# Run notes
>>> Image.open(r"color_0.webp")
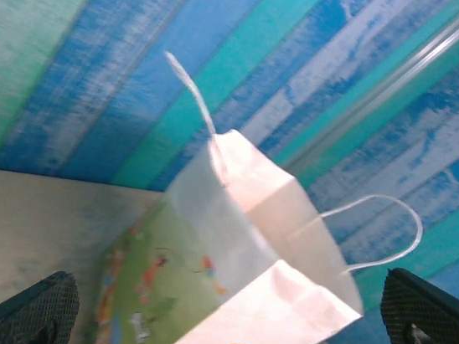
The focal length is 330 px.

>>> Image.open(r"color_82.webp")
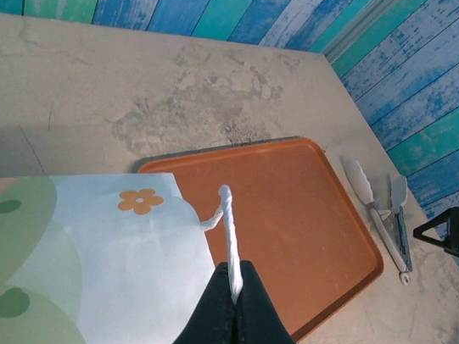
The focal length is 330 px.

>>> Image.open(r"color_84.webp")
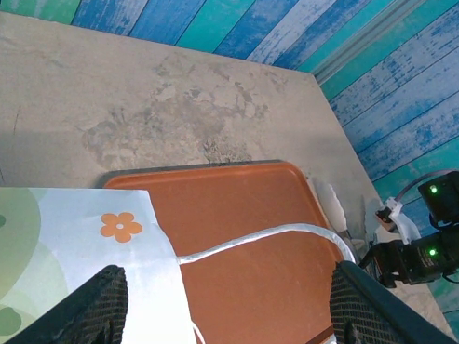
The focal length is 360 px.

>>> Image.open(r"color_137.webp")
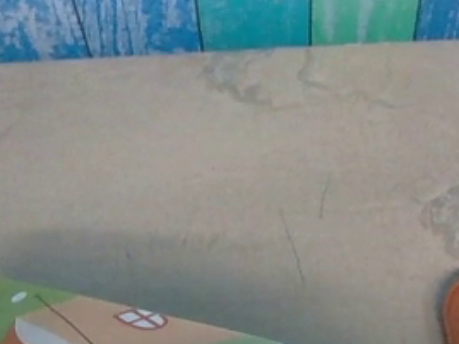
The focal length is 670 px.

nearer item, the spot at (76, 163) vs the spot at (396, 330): The spot at (396, 330).
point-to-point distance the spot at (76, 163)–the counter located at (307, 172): 0.169 m.
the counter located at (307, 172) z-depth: 0.495 m.
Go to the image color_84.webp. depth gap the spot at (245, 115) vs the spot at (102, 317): 0.569 m.
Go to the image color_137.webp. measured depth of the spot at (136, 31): 0.597 m.
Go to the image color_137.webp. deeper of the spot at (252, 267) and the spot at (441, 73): The spot at (441, 73).
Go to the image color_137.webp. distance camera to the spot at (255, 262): 0.448 m.
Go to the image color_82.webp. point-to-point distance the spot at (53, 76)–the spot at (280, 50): 0.513 m.
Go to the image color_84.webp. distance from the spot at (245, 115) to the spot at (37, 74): 0.343 m.
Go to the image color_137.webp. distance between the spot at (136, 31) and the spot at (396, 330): 0.340 m.
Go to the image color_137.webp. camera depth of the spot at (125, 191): 0.497 m.
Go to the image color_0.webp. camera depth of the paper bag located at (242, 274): 0.244 m.
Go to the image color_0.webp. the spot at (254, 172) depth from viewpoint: 0.403 m.
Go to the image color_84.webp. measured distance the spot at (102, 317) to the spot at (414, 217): 0.875 m.
